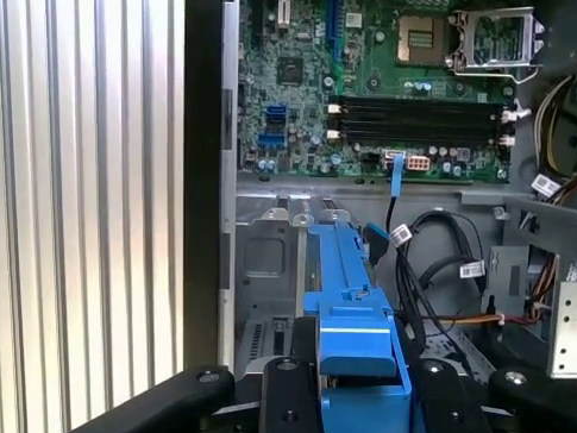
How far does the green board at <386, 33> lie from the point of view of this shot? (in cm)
38.9 cm or so.

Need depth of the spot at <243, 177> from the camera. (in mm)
Roughly 416 mm.

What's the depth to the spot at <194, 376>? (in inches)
It's roughly 4.4 in from the lens.

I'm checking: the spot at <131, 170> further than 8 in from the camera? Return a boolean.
true

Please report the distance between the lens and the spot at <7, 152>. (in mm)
It's roughly 424 mm from the lens.

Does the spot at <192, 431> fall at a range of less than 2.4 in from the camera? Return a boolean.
false

